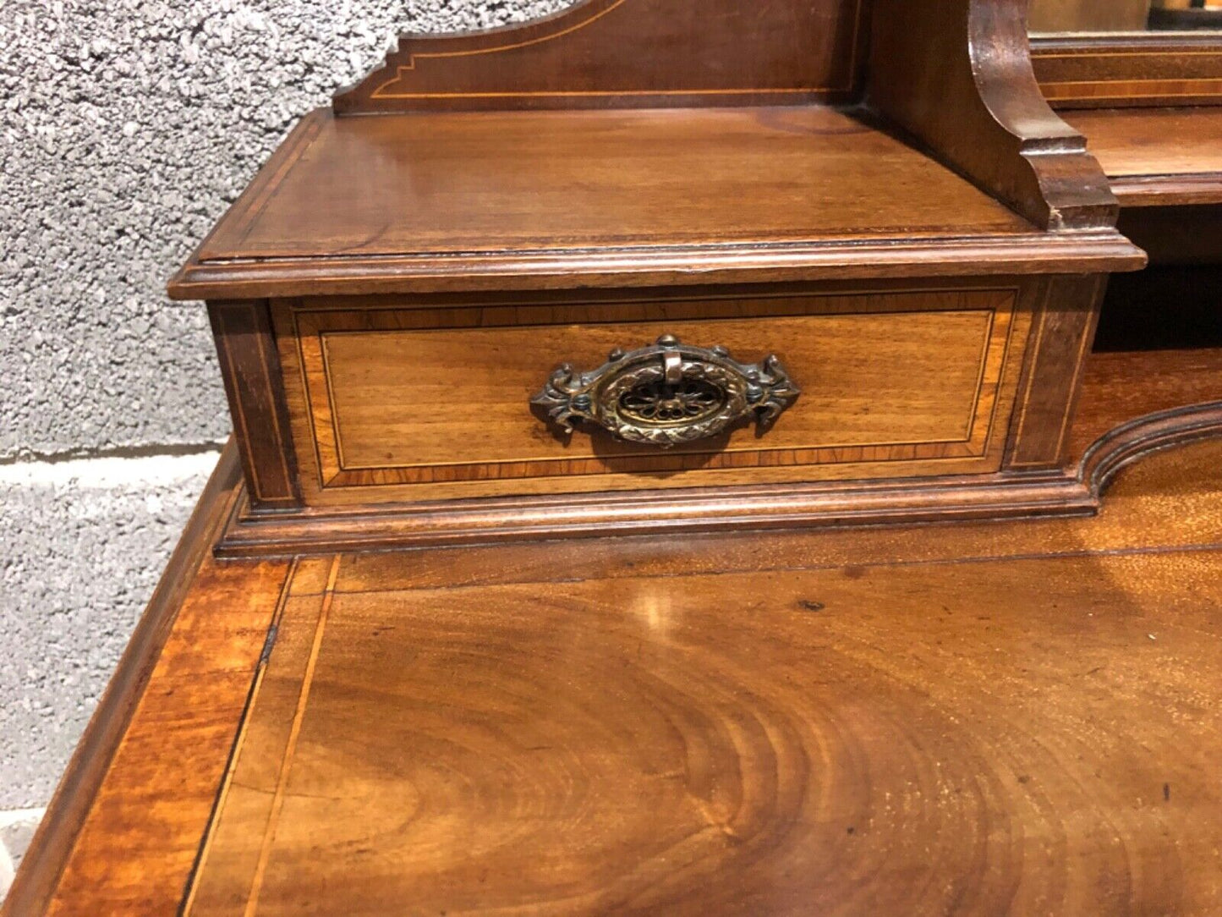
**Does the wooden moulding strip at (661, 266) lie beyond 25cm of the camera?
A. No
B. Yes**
B.

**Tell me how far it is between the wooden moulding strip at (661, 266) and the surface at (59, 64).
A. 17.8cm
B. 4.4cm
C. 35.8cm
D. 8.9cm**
C.

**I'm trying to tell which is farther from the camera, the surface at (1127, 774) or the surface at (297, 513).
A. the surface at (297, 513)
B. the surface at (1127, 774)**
A.

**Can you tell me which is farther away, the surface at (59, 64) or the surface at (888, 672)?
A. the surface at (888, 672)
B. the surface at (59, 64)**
B.

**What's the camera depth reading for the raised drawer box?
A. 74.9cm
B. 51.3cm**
B.

